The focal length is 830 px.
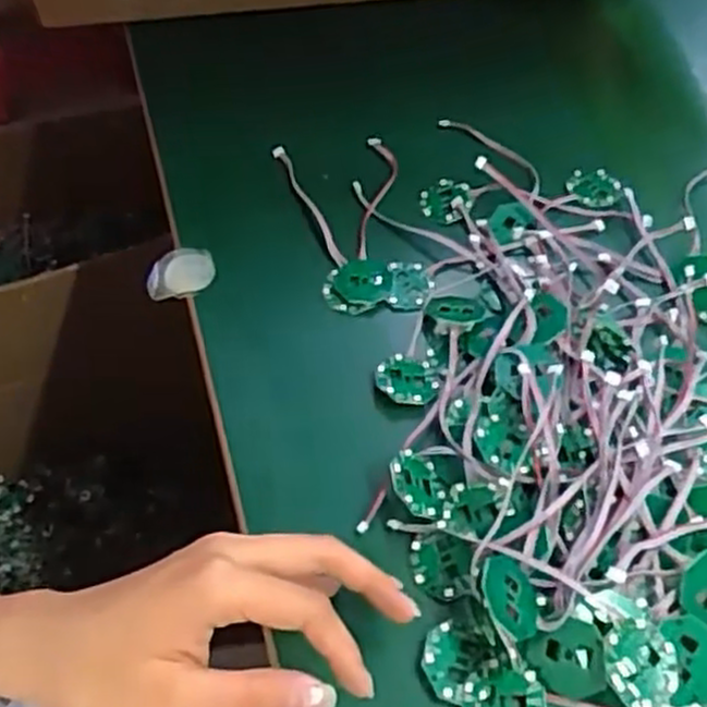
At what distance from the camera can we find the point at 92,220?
1.191 metres

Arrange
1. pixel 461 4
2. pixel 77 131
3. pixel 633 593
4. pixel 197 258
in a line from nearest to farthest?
pixel 633 593 < pixel 197 258 < pixel 461 4 < pixel 77 131

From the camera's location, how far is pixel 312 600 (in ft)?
1.075

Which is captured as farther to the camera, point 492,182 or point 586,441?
point 492,182

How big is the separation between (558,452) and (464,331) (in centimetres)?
8.9

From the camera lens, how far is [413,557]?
15.84 inches

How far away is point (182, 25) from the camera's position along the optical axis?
26.62 inches

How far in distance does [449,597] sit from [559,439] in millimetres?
95

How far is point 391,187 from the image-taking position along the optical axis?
21.33 inches

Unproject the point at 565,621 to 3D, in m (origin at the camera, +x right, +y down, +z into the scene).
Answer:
(0.091, 0.114, 0.364)

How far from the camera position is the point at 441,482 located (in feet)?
1.393

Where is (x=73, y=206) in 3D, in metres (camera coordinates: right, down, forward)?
(-0.405, -0.215, 1.183)

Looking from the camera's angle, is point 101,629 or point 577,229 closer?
point 101,629

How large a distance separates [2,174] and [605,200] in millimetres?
936

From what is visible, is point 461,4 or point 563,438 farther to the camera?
point 461,4

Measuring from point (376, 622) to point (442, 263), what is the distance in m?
0.217

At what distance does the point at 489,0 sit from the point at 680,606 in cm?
50.8

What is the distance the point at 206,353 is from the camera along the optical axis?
50.2cm

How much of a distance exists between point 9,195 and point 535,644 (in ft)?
3.471

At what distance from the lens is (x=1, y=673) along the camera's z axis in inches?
12.77

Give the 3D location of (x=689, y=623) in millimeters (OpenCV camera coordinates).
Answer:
(150, 119, 378)

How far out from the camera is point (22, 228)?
3.945 feet

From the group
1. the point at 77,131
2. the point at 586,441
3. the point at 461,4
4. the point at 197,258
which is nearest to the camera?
the point at 586,441
